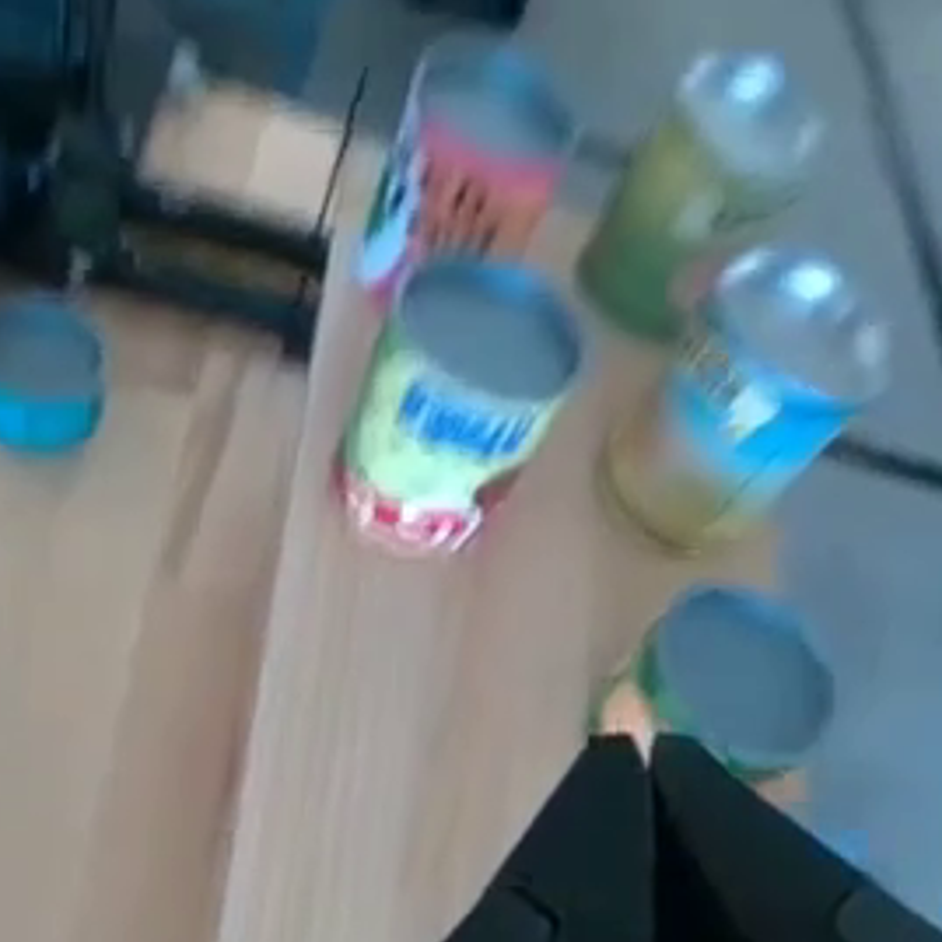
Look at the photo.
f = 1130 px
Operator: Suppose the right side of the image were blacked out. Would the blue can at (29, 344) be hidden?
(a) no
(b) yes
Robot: (a)
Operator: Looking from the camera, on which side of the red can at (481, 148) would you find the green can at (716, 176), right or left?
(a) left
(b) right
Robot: (b)
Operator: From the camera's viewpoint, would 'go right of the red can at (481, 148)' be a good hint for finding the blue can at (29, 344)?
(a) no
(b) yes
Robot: (a)
